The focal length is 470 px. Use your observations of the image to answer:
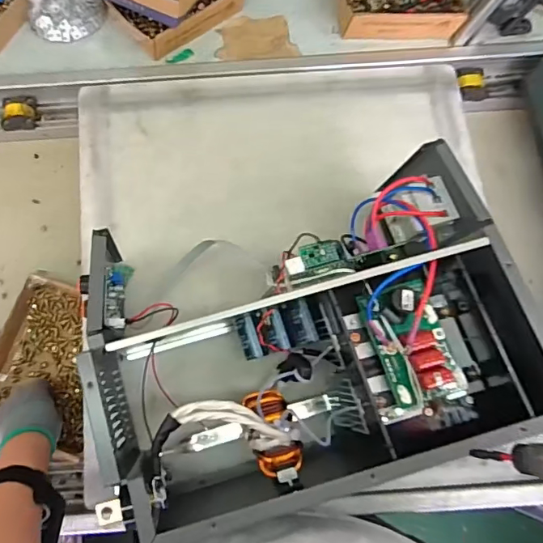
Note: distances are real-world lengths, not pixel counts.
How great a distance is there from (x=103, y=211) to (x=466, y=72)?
2.074ft

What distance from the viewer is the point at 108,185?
670 millimetres

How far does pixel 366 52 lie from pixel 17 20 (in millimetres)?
569

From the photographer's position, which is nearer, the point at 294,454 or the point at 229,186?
the point at 294,454

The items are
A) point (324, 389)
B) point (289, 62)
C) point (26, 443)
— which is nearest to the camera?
point (26, 443)

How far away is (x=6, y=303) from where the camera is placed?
68.0 cm

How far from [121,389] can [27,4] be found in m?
0.611

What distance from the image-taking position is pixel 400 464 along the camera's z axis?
1.524 ft

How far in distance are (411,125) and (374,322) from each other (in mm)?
391

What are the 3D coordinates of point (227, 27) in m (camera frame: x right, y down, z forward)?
(-0.074, -0.404, 0.754)

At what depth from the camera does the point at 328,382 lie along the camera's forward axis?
24.39 inches

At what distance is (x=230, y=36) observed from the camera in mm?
754

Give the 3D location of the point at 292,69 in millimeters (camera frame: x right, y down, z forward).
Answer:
(29, -332, 772)

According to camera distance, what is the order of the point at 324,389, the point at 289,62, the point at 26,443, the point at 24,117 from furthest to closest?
the point at 289,62
the point at 24,117
the point at 324,389
the point at 26,443

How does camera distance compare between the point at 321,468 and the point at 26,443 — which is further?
the point at 321,468

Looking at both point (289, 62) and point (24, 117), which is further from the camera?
point (289, 62)

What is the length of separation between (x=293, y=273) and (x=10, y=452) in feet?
1.217

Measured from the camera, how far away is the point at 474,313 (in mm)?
555

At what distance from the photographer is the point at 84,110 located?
678 mm

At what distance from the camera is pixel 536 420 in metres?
0.502

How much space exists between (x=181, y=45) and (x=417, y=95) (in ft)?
1.252

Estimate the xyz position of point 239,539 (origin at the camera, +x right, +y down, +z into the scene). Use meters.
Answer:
(-0.035, 0.245, 0.461)

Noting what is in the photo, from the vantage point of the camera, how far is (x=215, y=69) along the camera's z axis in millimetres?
742
